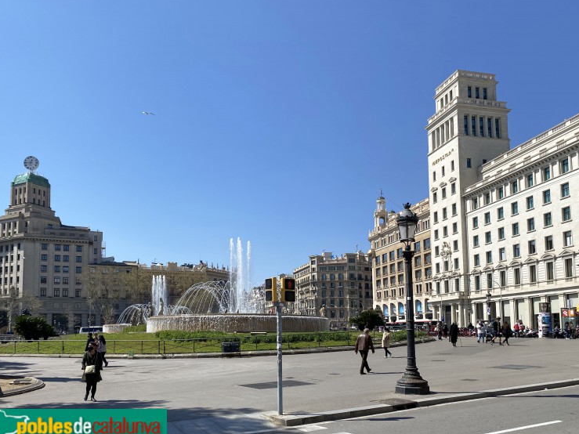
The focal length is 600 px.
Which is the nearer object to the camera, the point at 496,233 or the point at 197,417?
the point at 197,417

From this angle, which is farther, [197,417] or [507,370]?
[507,370]

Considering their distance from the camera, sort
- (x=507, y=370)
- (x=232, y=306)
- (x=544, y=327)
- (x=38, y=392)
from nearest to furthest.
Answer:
1. (x=38, y=392)
2. (x=507, y=370)
3. (x=544, y=327)
4. (x=232, y=306)

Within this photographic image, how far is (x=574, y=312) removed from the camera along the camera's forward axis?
5485cm

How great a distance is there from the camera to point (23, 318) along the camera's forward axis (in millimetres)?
49229

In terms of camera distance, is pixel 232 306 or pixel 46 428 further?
pixel 232 306

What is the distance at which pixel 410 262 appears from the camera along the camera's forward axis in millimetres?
16095

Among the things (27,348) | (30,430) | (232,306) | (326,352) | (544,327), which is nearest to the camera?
(30,430)

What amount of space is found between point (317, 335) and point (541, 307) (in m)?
28.0

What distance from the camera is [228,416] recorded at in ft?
42.0

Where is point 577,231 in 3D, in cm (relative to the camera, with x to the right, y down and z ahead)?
(2930, 148, 6053)

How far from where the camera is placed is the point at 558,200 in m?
63.8

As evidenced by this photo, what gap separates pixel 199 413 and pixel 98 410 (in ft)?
7.92

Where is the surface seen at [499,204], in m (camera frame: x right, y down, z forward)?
(26.58, -1.53, 75.28)

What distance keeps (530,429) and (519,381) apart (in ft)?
25.8

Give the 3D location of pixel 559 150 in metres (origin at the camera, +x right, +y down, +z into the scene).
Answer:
(28.71, -7.13, 63.31)

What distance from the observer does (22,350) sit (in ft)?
135

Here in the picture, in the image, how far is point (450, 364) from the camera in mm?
24865

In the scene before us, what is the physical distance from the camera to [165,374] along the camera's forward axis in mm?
23182

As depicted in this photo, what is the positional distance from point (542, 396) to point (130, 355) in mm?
23488

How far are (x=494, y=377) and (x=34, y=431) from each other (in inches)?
538

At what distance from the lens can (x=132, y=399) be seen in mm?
16015

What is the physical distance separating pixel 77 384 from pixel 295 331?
86.0ft
